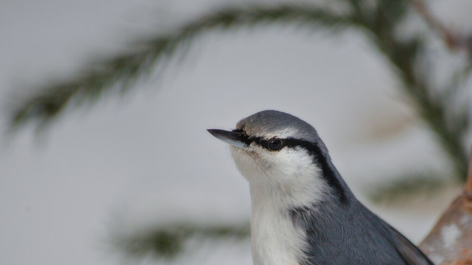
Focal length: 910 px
depth order the point at (180, 234) vs the point at (359, 226) - farther:
The point at (180, 234)
real distance the point at (433, 75) to the pine branch at (156, 56):
0.158 m
depth to the pine branch at (156, 56):
0.481 m
the point at (178, 225) depth:
0.516 m
distance camera to the point at (433, 75):
0.524 m
d(the point at (359, 226), the point at (180, 234)):
0.127 m
